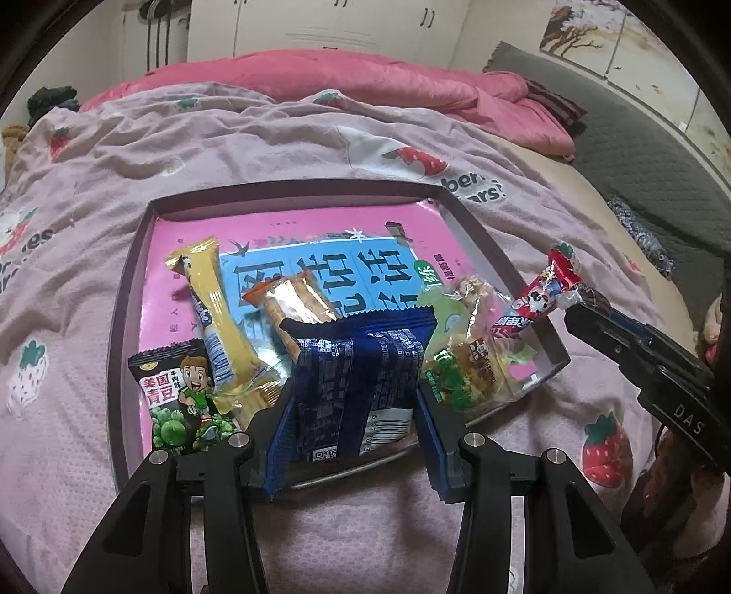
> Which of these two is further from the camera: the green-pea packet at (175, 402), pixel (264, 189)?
pixel (264, 189)
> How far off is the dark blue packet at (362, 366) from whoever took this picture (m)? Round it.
0.10
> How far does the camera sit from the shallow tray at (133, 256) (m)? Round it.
0.15
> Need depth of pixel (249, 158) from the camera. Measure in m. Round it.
0.28
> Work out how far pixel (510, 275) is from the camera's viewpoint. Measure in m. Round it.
0.23
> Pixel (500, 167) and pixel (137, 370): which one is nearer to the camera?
pixel (137, 370)
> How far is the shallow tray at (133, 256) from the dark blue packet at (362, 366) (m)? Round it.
0.18
